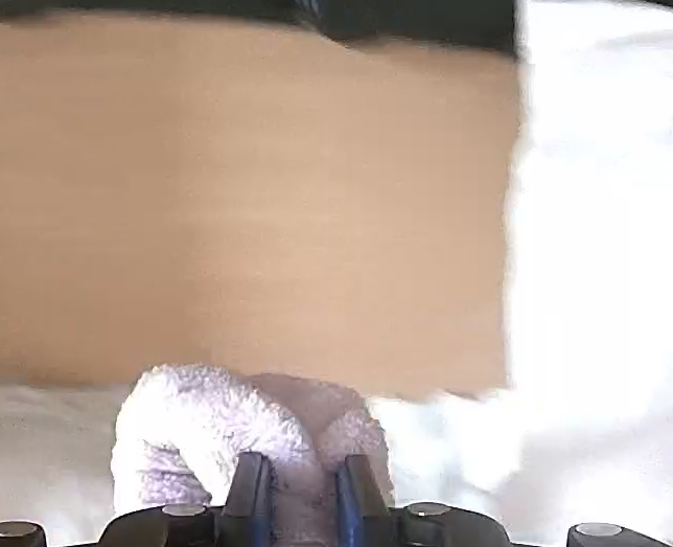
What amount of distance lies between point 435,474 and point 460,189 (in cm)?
18.4

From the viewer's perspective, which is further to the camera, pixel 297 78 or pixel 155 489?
pixel 297 78

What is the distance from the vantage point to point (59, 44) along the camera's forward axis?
1.096 feet

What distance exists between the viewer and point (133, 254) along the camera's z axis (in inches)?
15.51

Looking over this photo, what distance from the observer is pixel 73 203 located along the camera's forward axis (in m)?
0.37

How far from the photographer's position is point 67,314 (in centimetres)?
39.3

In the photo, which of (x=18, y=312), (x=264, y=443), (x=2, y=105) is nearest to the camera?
(x=264, y=443)

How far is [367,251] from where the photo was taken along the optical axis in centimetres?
44.6

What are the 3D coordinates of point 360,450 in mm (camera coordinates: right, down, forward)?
(4, 32, 138)

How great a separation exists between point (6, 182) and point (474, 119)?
254 millimetres

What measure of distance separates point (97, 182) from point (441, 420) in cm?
27.2

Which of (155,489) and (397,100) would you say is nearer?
(155,489)

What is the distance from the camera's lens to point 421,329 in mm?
486

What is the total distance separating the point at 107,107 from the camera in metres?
0.36

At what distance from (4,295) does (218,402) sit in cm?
28.6

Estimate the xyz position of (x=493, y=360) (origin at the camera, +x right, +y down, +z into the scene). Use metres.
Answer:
(0.106, 0.058, 0.518)

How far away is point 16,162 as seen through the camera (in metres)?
0.35

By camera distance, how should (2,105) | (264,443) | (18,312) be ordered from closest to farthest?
(264,443), (2,105), (18,312)

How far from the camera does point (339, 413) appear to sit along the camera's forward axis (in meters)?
0.14

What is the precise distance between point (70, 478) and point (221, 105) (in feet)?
0.65

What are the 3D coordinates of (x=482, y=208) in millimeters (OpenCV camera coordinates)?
(87, -39, 462)

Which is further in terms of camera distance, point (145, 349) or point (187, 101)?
point (145, 349)

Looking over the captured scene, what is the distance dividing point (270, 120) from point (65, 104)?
10.3 centimetres
